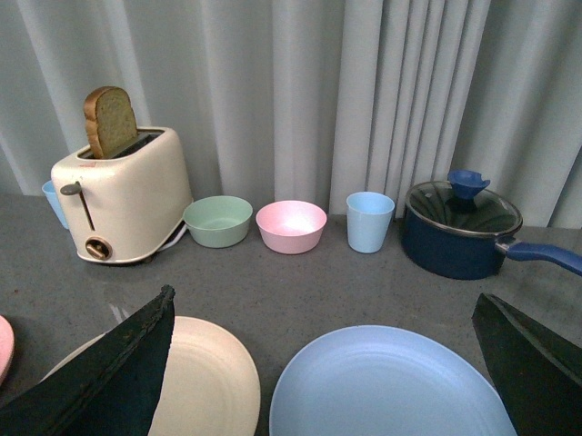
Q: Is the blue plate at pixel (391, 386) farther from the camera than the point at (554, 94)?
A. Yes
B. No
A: B
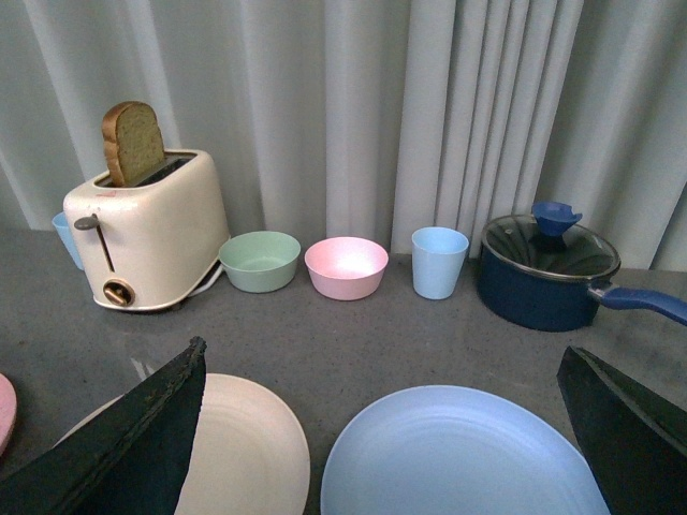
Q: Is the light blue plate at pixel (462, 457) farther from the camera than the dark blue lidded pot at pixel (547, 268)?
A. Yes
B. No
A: B
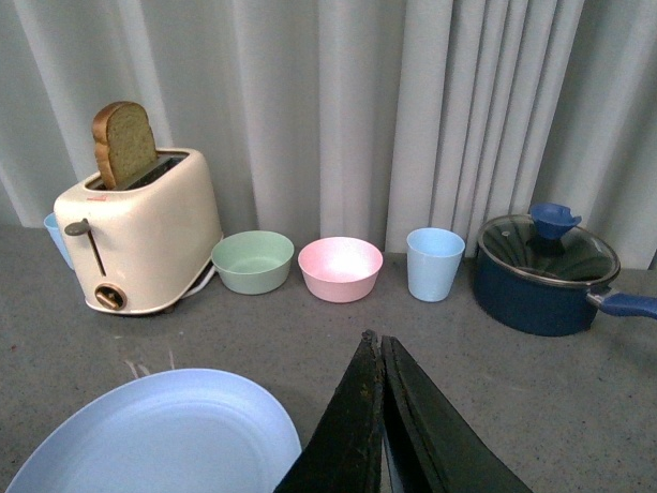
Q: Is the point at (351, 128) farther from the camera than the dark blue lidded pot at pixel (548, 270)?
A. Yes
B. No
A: A
